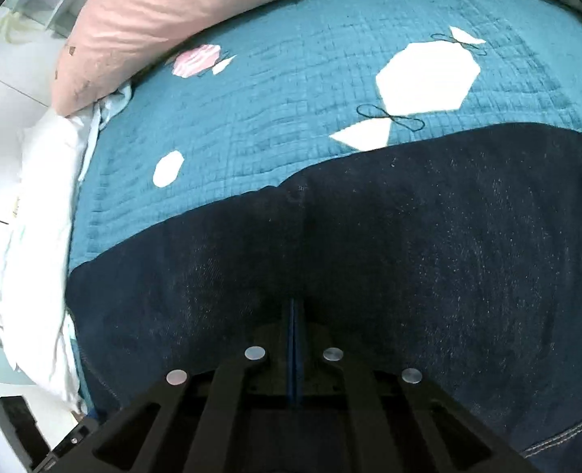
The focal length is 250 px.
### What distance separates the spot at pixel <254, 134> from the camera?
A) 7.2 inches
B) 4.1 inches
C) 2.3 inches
A

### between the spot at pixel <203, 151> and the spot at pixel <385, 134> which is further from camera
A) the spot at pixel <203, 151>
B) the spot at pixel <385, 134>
A

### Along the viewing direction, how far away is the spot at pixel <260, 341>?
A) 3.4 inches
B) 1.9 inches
A

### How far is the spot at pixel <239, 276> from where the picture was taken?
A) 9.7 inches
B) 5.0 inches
B

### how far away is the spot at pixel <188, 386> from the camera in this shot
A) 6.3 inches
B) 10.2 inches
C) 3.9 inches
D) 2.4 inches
D

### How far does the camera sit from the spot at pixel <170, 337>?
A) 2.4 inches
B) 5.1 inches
B

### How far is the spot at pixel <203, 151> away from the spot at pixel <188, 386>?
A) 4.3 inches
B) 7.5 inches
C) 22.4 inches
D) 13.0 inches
B

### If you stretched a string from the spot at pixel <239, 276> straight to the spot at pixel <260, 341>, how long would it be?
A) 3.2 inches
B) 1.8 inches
B

